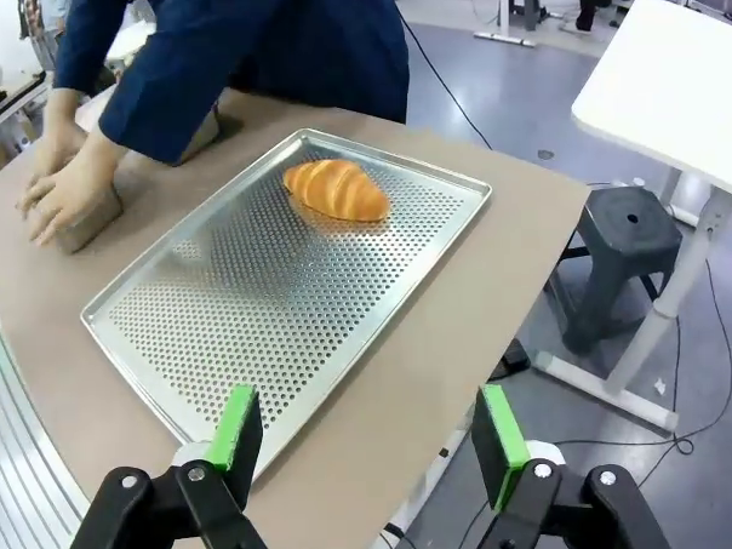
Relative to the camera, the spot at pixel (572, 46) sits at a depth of 282.7 centimetres.
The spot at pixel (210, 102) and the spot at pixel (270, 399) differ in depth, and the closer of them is the spot at pixel (270, 399).
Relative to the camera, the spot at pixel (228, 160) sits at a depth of 61.2 centimetres.
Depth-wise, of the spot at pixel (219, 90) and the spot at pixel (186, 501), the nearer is the spot at pixel (186, 501).
